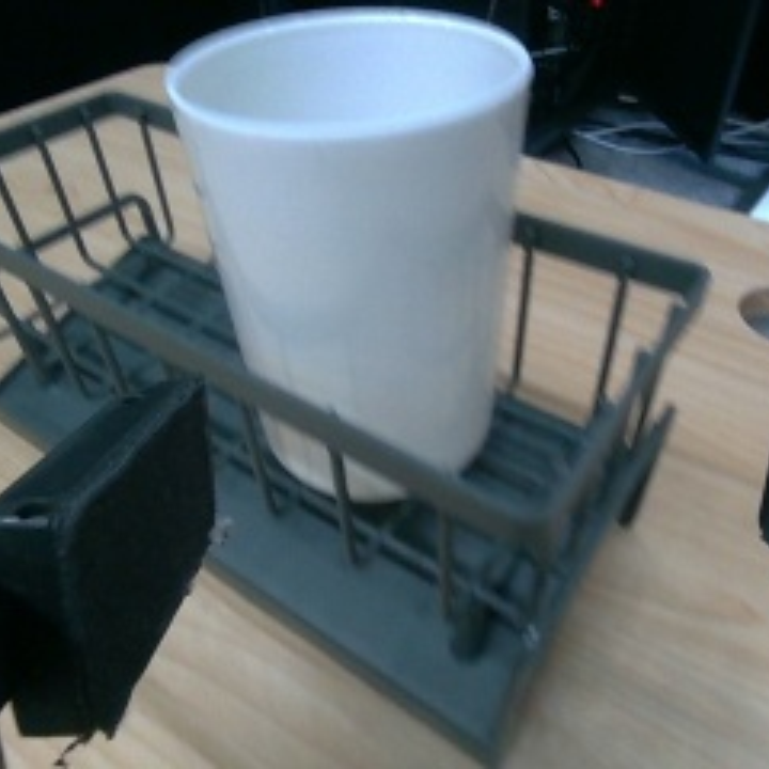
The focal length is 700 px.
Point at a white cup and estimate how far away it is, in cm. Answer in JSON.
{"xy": [398, 75], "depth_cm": 17.1}
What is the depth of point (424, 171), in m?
0.12
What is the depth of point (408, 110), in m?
0.18
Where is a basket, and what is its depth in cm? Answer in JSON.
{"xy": [78, 296], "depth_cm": 16.9}
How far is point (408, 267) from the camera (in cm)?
13.4
